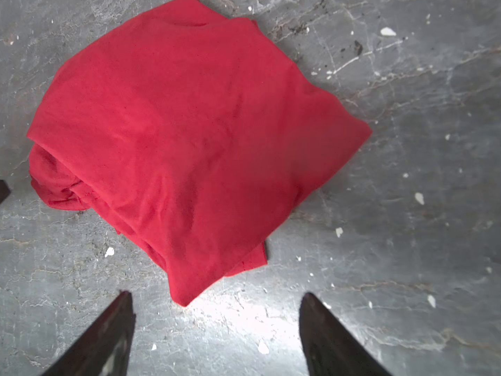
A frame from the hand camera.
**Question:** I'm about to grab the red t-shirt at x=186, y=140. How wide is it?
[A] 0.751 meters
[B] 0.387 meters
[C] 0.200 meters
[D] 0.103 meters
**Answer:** [C]

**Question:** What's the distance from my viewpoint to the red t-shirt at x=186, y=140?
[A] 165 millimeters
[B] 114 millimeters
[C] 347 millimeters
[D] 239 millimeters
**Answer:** [A]

